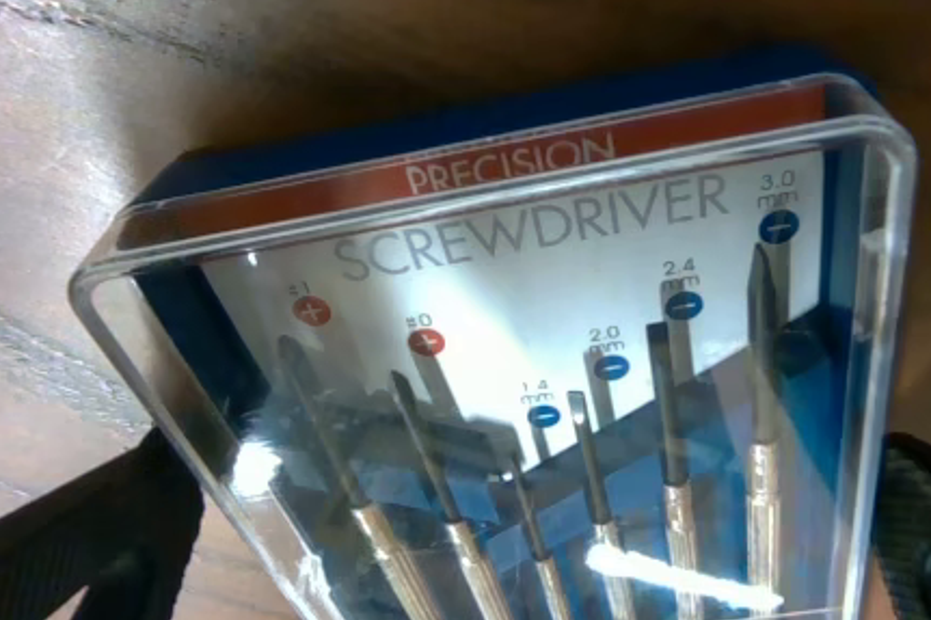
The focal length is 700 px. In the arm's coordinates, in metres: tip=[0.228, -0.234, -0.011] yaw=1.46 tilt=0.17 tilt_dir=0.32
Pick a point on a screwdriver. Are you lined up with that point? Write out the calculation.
Screwdriver: pixel (480, 575)
Spot straight below the gripper: (523, 494)
Gap right in the picture: about -0.006 m
Gap up in the picture: about -0.003 m
Picture right, in the arm's axes = (cos(yaw), sin(yaw)) = (cos(1.46), sin(1.46)) = (0.111, 0.994)
Picture up, in the arm's axes = (-sin(yaw), cos(yaw)) = (-0.994, 0.111)
Move = gap right * picture right + gap up * picture up = -0.006 * (0.111, 0.994) + (-0.003) * (-0.994, 0.111) = (0.002, -0.006) m
New position = tip + move = (0.228, -0.234) + (0.002, -0.006) = (0.230, -0.240) m
Distance to move = sqrt(0.002^2 + (-0.006)^2) = 0.006 m
Lined up (within 0.02 m)? 0.006 < 0.02, so yes
